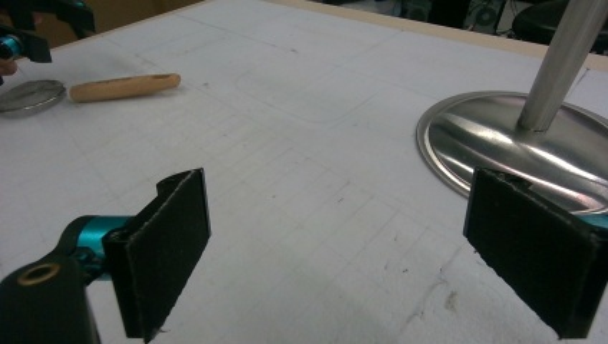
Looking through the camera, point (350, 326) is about 14.8 cm away.
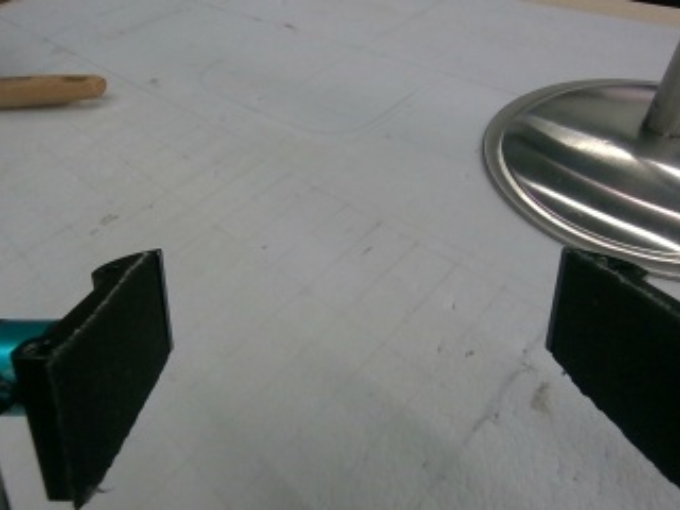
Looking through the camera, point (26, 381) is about 5.8 cm away.
